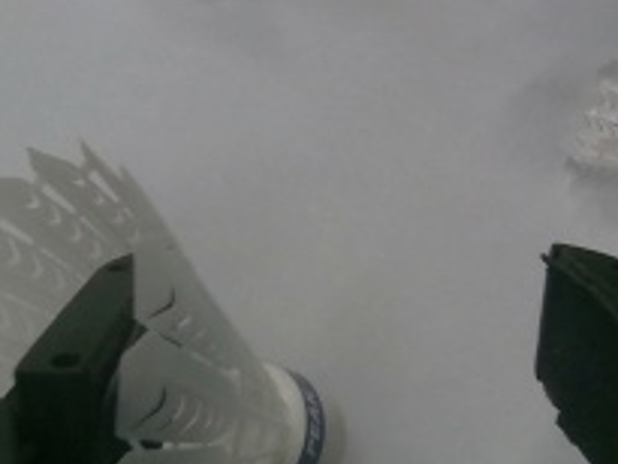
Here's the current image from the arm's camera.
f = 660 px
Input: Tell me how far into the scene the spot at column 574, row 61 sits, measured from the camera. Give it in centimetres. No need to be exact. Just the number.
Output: 27
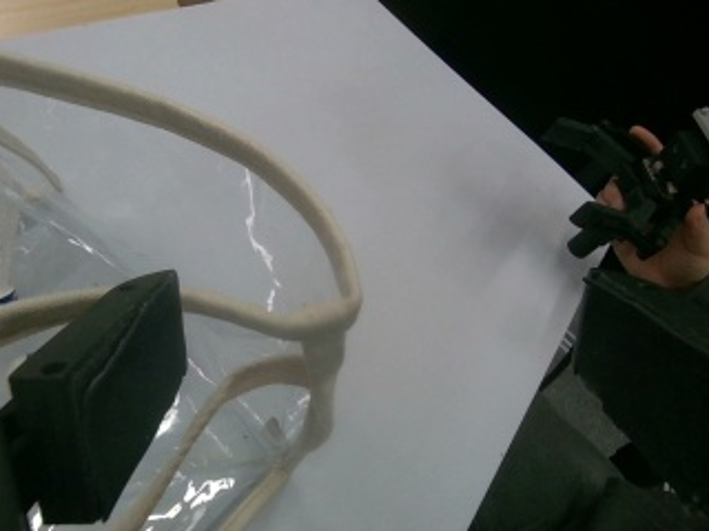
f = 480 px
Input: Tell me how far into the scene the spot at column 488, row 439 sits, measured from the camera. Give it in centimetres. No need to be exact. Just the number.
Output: 37
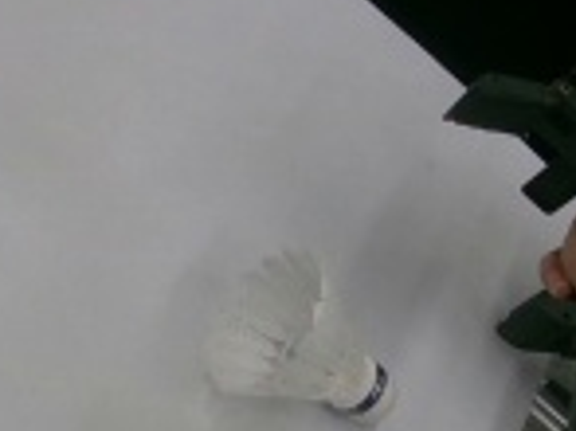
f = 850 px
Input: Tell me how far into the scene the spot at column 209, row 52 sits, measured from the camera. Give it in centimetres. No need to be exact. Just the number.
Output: 44
